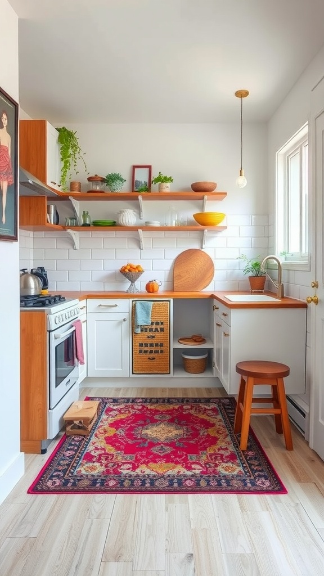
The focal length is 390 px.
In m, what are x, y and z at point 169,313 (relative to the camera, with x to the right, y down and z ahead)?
(0.06, 0.23, 3.51)

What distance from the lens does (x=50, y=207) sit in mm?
3590

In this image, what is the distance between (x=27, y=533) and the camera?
1.67 m

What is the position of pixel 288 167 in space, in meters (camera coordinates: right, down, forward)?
(1.16, -1.10, 3.54)

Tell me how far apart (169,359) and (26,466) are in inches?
62.5

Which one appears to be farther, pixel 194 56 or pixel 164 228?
pixel 164 228

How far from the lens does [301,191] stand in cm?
318

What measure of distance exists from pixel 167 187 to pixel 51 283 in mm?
1546

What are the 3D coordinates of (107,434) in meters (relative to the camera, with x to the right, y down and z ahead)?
(-0.37, 1.00, 2.65)

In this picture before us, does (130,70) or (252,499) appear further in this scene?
(130,70)

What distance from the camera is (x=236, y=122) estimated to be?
3.94 metres

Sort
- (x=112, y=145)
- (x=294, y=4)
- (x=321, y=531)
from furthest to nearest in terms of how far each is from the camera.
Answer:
(x=112, y=145), (x=294, y=4), (x=321, y=531)

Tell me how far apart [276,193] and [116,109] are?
1.69 m

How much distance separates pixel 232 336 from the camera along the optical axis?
277 cm

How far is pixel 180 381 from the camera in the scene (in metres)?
3.67

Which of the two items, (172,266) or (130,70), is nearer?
(130,70)

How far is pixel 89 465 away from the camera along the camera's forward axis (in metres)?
2.24

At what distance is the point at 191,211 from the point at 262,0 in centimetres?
207

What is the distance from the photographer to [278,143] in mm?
3578

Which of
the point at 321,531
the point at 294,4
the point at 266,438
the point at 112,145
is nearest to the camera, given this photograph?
the point at 321,531

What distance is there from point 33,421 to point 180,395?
142 cm

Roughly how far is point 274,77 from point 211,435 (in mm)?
2655

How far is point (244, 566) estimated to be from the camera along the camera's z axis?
4.83 ft
